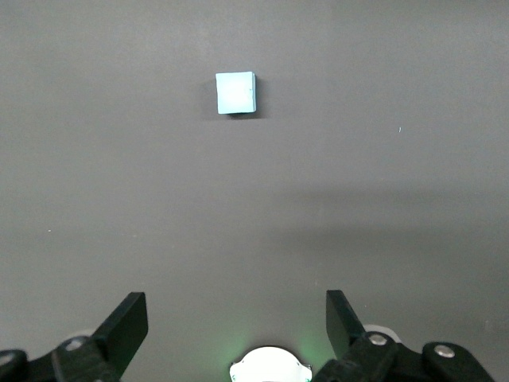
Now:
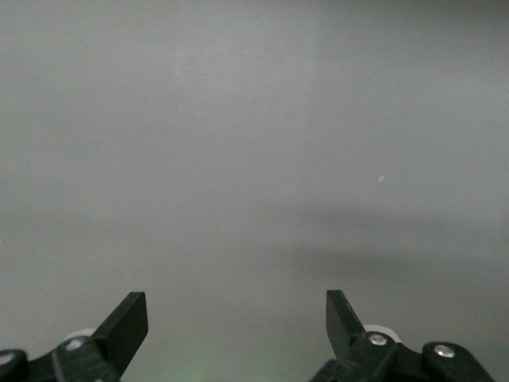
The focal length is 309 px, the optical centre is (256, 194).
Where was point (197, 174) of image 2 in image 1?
[229, 145]
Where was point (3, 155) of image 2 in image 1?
[44, 149]
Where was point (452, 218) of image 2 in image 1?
[468, 159]
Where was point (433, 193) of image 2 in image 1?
[449, 138]
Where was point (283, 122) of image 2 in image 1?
[306, 87]
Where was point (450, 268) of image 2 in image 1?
[469, 205]
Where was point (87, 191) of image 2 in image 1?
[126, 173]
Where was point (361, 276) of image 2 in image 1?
[388, 222]
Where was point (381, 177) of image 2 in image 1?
[400, 129]
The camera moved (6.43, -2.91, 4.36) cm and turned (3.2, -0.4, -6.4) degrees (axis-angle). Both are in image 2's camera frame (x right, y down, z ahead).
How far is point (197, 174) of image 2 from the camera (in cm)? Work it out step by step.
In image 1: (229, 145)
Lens distortion: small
With the camera's turn undone = (229, 145) rotated by (-3.2, 0.4, 6.4) degrees = (236, 160)
Parallax in x = 236 - 197 = 39 px
Pixels from centre = 236 - 256 = -20 px
Depth = (focal length * move right - pixels from centre * move ahead) / parallax = (309 * 6.43 - (-20) * 4.36) / 39 = (1986.87 - (-87.2)) / 39 = 2074.07 / 39 = 53.2 cm
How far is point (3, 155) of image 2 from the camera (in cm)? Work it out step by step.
In image 1: (44, 149)
Lens distortion: small
With the camera's turn undone = (44, 149) rotated by (-3.2, 0.4, 6.4) degrees = (54, 144)
Parallax in x = 54 - 3 = 51 px
Pixels from centre = 54 - 256 = -202 px
Depth = (focal length * move right - pixels from centre * move ahead) / parallax = (309 * 6.43 - (-202) * 4.36) / 51 = (1986.87 - (-880.72)) / 51 = 2867.59 / 51 = 56.2 cm
